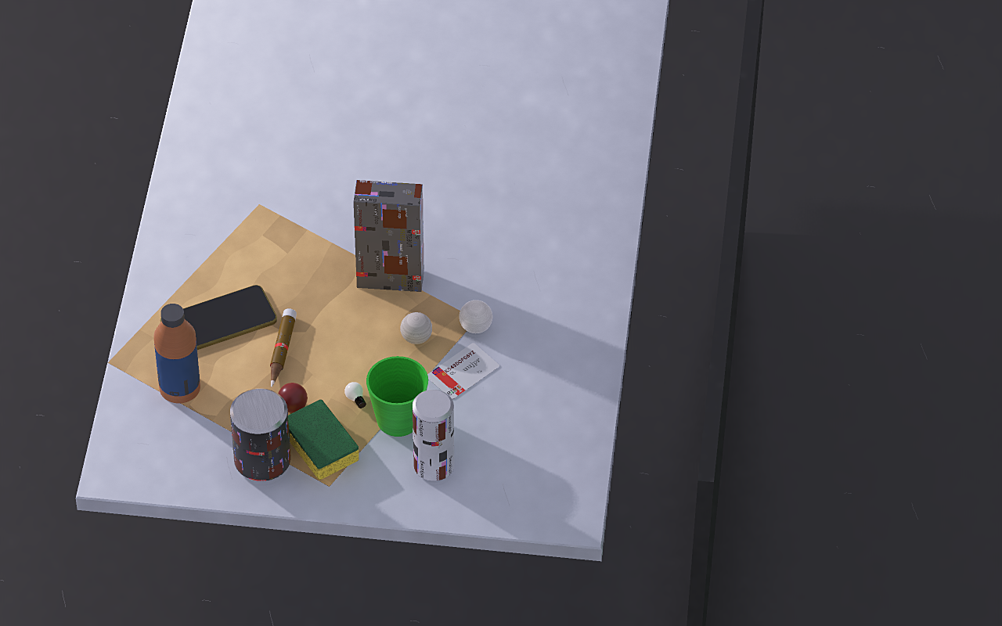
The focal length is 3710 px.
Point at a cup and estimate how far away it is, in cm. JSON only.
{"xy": [395, 393], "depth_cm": 490.0}
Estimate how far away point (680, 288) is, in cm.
587.7
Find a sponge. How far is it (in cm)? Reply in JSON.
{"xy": [321, 440], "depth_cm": 483.9}
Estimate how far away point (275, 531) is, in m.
5.573
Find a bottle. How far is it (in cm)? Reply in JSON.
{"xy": [176, 356], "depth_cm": 483.8}
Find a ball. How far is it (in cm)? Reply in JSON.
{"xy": [475, 316], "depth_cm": 495.9}
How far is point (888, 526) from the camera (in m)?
5.585
